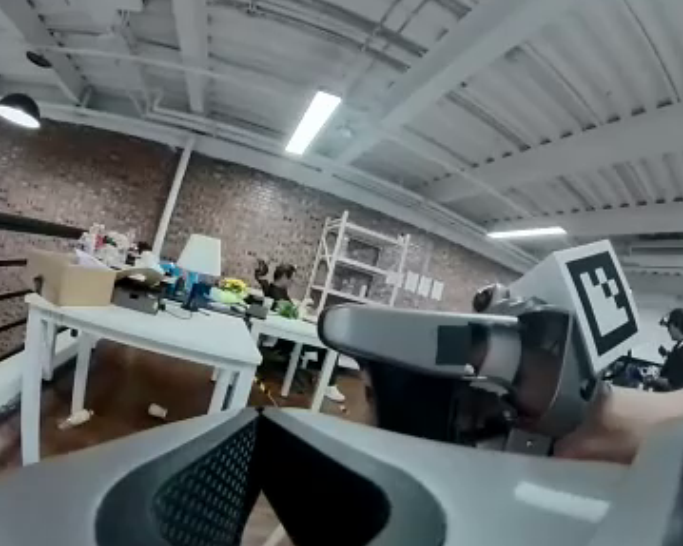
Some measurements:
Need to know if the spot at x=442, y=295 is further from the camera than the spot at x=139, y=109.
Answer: Yes
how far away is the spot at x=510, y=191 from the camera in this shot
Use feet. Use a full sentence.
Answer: The spot at x=510, y=191 has a depth from the camera of 13.1 ft.
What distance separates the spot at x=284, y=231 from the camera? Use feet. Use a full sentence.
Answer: Relative to the camera, the spot at x=284, y=231 sits at a depth of 12.9 ft.
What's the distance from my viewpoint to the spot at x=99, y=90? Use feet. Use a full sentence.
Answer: The distance from the camera to the spot at x=99, y=90 is 8.9 ft.
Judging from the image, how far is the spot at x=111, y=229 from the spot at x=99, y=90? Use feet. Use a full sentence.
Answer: The segment joining the spot at x=111, y=229 and the spot at x=99, y=90 has a length of 7.1 ft.
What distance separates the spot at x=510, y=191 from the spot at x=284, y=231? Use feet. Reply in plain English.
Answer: Straight-line distance, the spot at x=510, y=191 to the spot at x=284, y=231: 10.7 ft.
